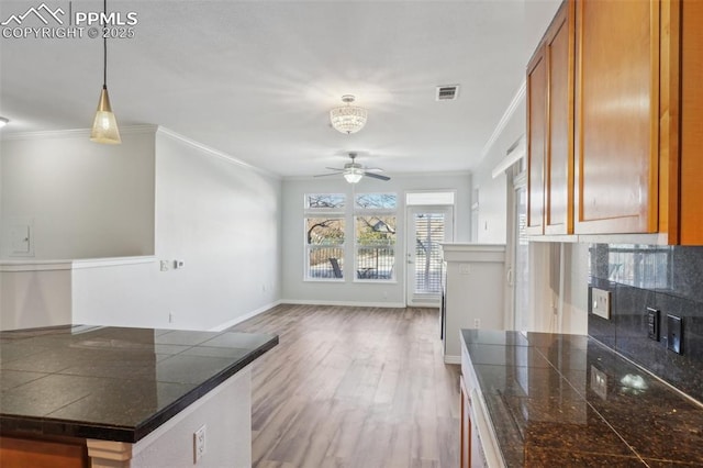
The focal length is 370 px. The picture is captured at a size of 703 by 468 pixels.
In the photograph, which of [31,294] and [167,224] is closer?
[31,294]

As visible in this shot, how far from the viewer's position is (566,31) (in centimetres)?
133

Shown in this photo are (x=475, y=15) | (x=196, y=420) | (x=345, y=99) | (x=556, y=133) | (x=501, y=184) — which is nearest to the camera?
(x=196, y=420)

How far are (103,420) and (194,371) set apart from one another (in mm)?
322

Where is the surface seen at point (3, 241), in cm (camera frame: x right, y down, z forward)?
(-441, 9, 469)

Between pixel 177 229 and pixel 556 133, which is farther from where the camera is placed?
pixel 177 229

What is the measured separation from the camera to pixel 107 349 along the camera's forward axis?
143 cm

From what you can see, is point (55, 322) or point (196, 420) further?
point (55, 322)

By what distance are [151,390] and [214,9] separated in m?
1.93

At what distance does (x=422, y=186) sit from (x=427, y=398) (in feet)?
15.5

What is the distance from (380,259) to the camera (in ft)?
24.4

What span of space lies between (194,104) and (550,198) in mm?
3196

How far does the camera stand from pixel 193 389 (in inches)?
42.9

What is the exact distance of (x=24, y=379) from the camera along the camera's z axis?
44.9 inches

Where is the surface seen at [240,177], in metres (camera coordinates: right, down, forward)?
(-1.84, -0.93, 6.09)

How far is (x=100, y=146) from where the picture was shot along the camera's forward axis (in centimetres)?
433

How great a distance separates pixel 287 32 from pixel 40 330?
2.03 meters

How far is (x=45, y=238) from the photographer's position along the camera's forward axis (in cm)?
451

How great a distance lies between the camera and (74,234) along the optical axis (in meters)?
4.42

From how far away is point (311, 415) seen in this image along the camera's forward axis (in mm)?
2852

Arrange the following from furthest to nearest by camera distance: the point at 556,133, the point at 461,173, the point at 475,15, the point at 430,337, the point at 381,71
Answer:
the point at 461,173 > the point at 430,337 > the point at 381,71 > the point at 475,15 > the point at 556,133

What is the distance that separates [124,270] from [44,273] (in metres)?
0.67

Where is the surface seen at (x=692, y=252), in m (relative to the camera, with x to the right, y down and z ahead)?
(0.99, 0.05, 1.07)
